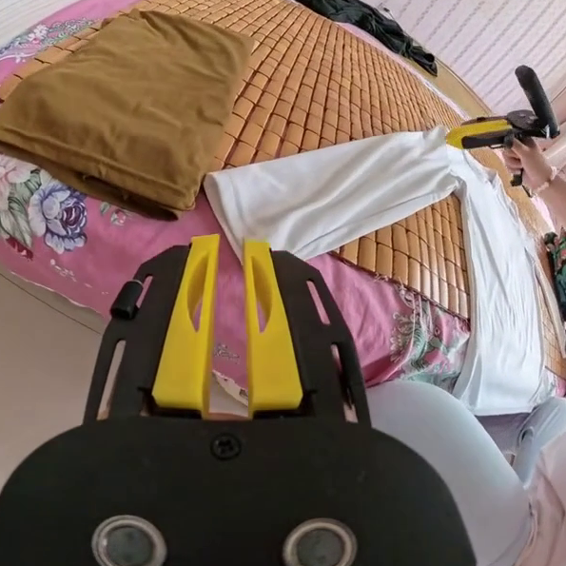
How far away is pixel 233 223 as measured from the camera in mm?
288

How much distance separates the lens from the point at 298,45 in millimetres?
536

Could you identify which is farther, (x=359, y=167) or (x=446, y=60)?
(x=446, y=60)

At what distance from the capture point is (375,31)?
89.1cm

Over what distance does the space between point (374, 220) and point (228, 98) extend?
0.935 feet

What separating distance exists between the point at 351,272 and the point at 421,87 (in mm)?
1048

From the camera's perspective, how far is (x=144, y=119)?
0.247 metres

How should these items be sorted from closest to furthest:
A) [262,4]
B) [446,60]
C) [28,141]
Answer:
[28,141], [262,4], [446,60]

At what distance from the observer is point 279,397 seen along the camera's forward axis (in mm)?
69

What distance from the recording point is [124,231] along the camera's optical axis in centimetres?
25.1

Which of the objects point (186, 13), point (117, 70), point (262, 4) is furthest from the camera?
point (262, 4)

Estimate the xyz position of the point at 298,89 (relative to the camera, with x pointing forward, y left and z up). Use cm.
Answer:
(45.1, -4.5, 38.2)

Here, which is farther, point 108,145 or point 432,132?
point 432,132

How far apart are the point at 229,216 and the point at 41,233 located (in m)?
0.228

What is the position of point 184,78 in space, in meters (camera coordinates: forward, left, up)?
(0.299, 0.138, 0.299)

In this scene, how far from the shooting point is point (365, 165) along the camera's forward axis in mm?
418

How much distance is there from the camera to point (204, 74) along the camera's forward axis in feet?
1.026

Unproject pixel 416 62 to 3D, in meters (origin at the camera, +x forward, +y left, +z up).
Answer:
(1.089, -0.823, 1.174)

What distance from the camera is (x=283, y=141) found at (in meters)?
0.382

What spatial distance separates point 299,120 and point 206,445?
0.483m

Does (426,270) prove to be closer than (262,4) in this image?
Yes

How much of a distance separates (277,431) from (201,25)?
593 mm

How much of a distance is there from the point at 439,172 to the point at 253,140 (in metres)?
0.442
